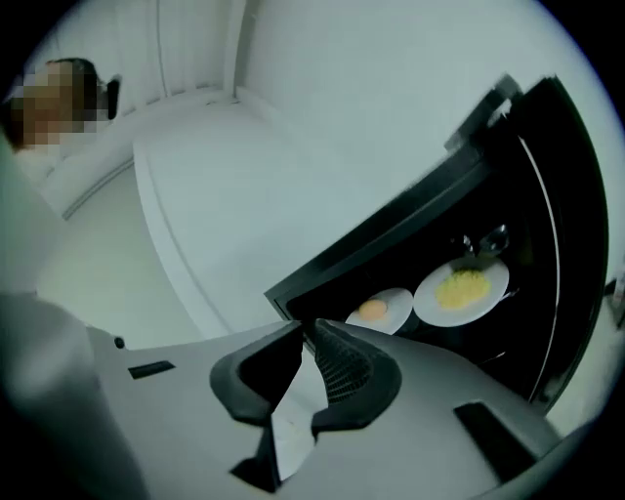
What's nearer the camera in this picture, the surface at 221,219 or the surface at 344,192? Answer: the surface at 221,219
How far away from the viewer does the surface at 367,167 sit? Answer: 69.0 cm
Between the surface at 261,142 and the surface at 195,320, which is nearer the lens? Answer: the surface at 195,320
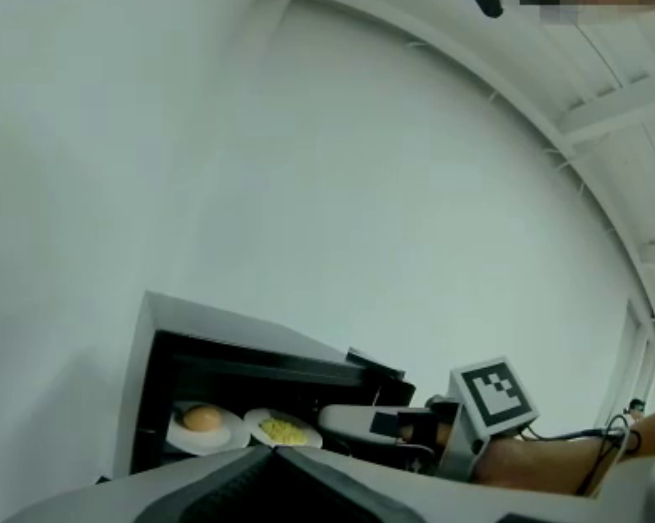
What's nearer the camera in this picture, the surface at 403,244 or the surface at 303,328? Answer: the surface at 303,328
How far away from the viewer does the surface at 430,147 sit? Answer: 126.6 cm
Between the surface at 425,146 and the surface at 109,308, which is nearer the lens? Answer: the surface at 109,308
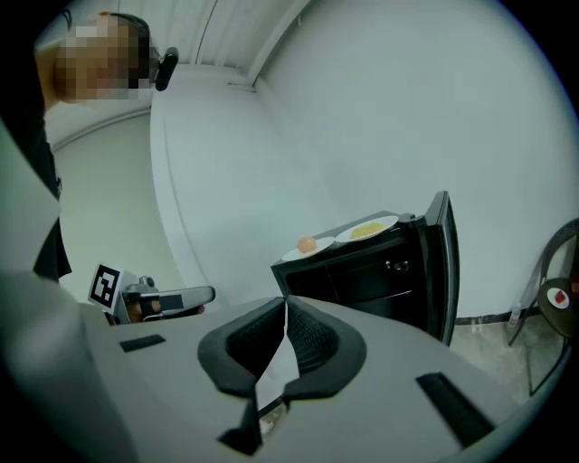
What's nearer the camera in this picture, the surface at 189,220 or the surface at 241,195? Answer: the surface at 189,220
How far away from the viewer does the surface at 329,204 sit? Answer: 99.4 cm
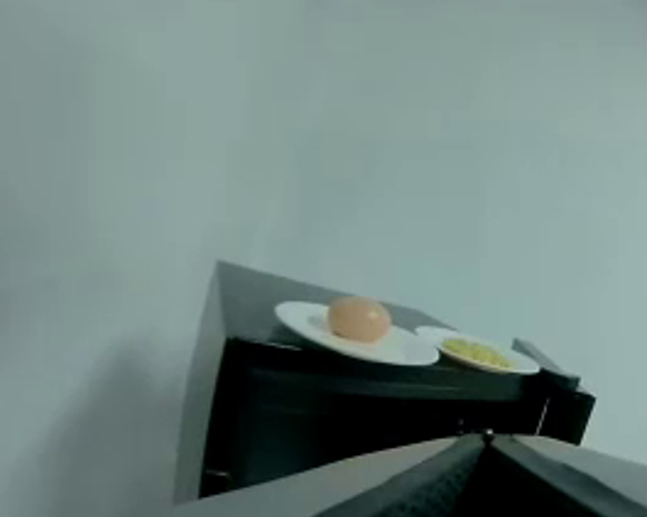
What's nearer the camera in this picture, the surface at 310,295 or the surface at 300,260? Answer: the surface at 310,295
How far away from the viewer does the surface at 530,77 sit? Answer: 92.6 cm
